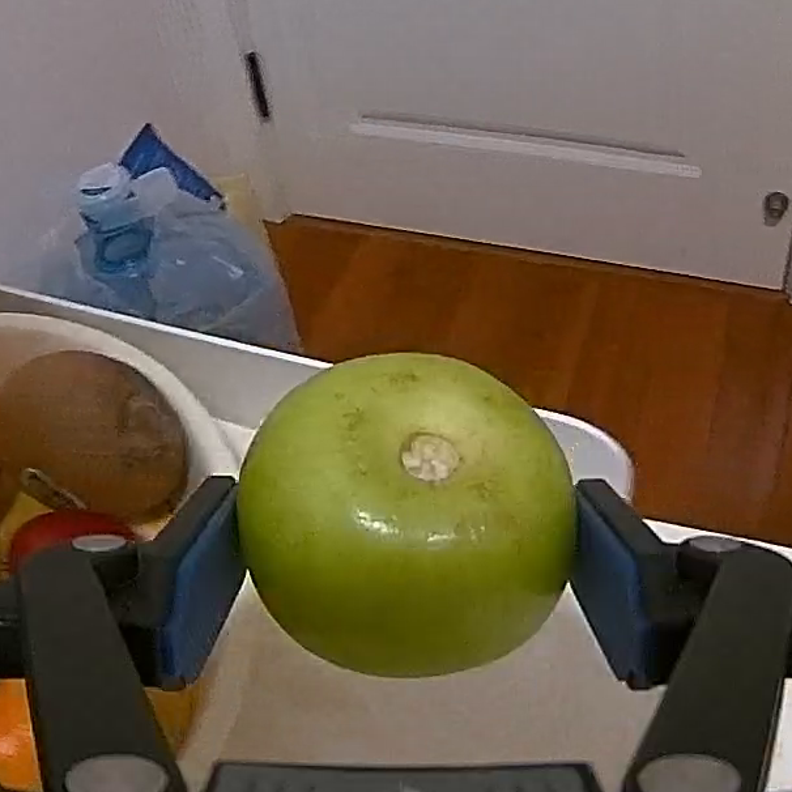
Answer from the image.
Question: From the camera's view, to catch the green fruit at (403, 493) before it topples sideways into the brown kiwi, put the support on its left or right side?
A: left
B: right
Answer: A

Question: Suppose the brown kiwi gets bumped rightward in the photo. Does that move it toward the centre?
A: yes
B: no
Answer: A

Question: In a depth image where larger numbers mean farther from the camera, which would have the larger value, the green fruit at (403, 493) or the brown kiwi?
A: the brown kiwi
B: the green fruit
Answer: A

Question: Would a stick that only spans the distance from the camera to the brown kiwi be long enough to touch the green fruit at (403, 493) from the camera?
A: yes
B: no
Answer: A

